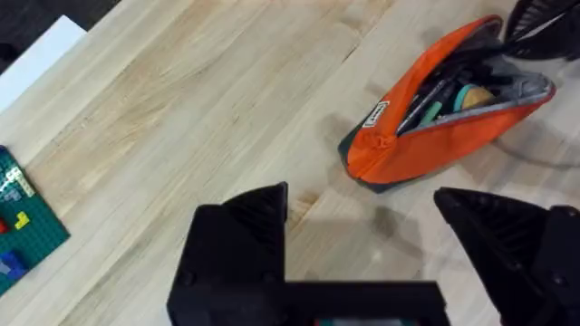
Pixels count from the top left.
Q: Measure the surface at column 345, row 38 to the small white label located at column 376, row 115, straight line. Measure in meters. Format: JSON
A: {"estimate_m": 0.143}
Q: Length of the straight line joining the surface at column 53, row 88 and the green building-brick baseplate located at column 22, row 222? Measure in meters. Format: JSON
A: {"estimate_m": 0.182}
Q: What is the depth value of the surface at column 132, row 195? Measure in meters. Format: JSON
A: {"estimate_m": 0.410}
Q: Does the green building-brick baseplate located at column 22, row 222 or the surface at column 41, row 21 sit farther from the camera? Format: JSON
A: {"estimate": "surface at column 41, row 21"}
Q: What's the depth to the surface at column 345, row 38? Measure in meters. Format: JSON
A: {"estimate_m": 0.450}
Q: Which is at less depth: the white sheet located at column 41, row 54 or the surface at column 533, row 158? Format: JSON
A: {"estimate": "surface at column 533, row 158"}
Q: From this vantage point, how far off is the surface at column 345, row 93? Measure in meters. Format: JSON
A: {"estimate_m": 0.430}
